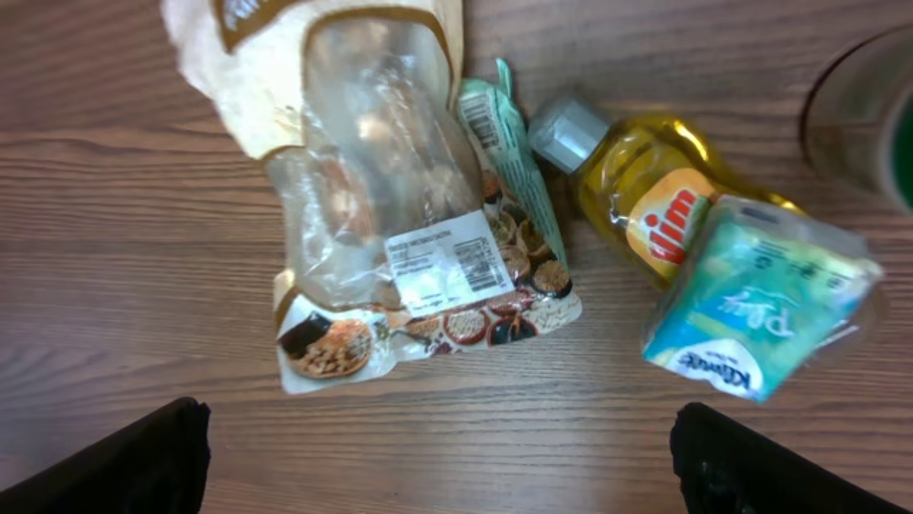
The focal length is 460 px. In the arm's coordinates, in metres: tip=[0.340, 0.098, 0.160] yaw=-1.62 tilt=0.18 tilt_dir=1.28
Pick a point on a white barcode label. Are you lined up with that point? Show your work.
White barcode label: pixel (445, 267)
Going straight down, the gripper lands at: (497, 247)
Error right in the picture: about -0.021 m
Error up in the picture: about -0.011 m
Picture right, in the arm's axes = (cos(yaw), sin(yaw)) = (cos(-1.62), sin(-1.62)) = (-0.049, -0.999)
Picture up, in the arm's axes = (-sin(yaw), cos(yaw)) = (0.999, -0.049)
Move = error right * picture right + error up * picture up = -0.021 * (-0.049, -0.999) + (-0.011) * (0.999, -0.049) = (-0.010, 0.022) m
Target = tip + move = (0.340, 0.098) + (-0.010, 0.022) = (0.330, 0.120) m
Distance to move = sqrt((-0.010)^2 + 0.022^2) = 0.024 m
Lined up (within 0.02 m)? 0.024 >= 0.02, so no
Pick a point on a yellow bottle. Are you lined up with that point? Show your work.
Yellow bottle: pixel (645, 199)
Going straight down, the gripper lands at: (497, 247)
Error right in the picture: about 0.057 m
Error up in the picture: about 0.019 m
Picture right, in the arm's axes = (cos(yaw), sin(yaw)) = (cos(-1.62), sin(-1.62)) = (-0.049, -0.999)
Picture up, in the arm's axes = (-sin(yaw), cos(yaw)) = (0.999, -0.049)
Move = error right * picture right + error up * picture up = 0.057 * (-0.049, -0.999) + 0.019 * (0.999, -0.049) = (0.016, -0.058) m
Target = tip + move = (0.340, 0.098) + (0.016, -0.058) = (0.356, 0.040) m
Distance to move = sqrt(0.016^2 + (-0.058)^2) = 0.060 m
Lined up (within 0.02 m)? 0.060 >= 0.02, so no
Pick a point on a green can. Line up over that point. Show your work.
Green can: pixel (870, 116)
Going straight down, the gripper lands at: (497, 247)
Error right in the picture: about 0.127 m
Error up in the picture: about 0.053 m
Picture right, in the arm's axes = (cos(yaw), sin(yaw)) = (cos(-1.62), sin(-1.62)) = (-0.049, -0.999)
Picture up, in the arm's axes = (-sin(yaw), cos(yaw)) = (0.999, -0.049)
Move = error right * picture right + error up * picture up = 0.127 * (-0.049, -0.999) + 0.053 * (0.999, -0.049) = (0.047, -0.129) m
Target = tip + move = (0.340, 0.098) + (0.047, -0.129) = (0.387, -0.031) m
Distance to move = sqrt(0.047^2 + (-0.129)^2) = 0.137 m
Lined up to begin with (within 0.02 m)? 0.137 >= 0.02, so no
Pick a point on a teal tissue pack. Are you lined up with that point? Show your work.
Teal tissue pack: pixel (749, 309)
Going straight down, the gripper lands at: (497, 247)
Error right in the picture: about 0.095 m
Error up in the picture: about -0.014 m
Picture right, in the arm's axes = (cos(yaw), sin(yaw)) = (cos(-1.62), sin(-1.62)) = (-0.049, -0.999)
Picture up, in the arm's axes = (-sin(yaw), cos(yaw)) = (0.999, -0.049)
Move = error right * picture right + error up * picture up = 0.095 * (-0.049, -0.999) + (-0.014) * (0.999, -0.049) = (-0.019, -0.094) m
Target = tip + move = (0.340, 0.098) + (-0.019, -0.094) = (0.321, 0.004) m
Distance to move = sqrt((-0.019)^2 + (-0.094)^2) = 0.096 m
Lined up (within 0.02 m)? 0.096 >= 0.02, so no
